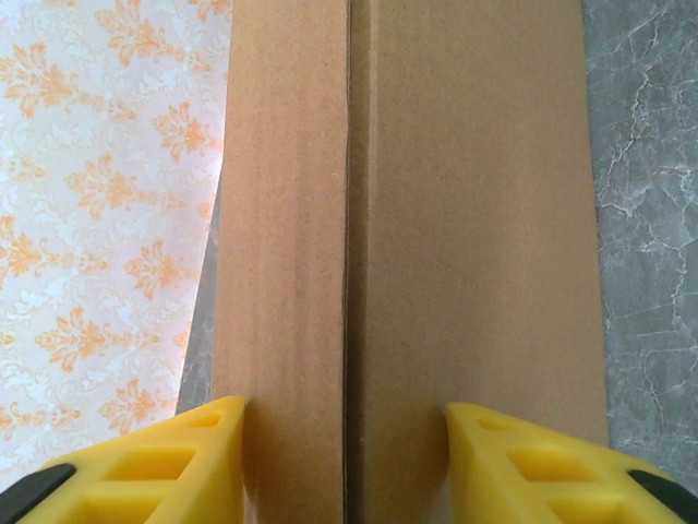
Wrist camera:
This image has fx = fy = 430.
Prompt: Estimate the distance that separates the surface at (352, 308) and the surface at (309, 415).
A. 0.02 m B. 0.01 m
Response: A

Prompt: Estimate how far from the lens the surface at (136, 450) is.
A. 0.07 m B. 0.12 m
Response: A

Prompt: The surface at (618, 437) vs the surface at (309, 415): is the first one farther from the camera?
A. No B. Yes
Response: B

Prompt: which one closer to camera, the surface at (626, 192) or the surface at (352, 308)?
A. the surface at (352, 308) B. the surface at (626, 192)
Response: A

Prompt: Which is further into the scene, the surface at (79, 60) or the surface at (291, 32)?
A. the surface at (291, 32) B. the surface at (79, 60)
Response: B

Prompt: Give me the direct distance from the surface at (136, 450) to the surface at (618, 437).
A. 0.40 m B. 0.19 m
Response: B

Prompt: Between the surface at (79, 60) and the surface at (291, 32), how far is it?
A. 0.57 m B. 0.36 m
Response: B

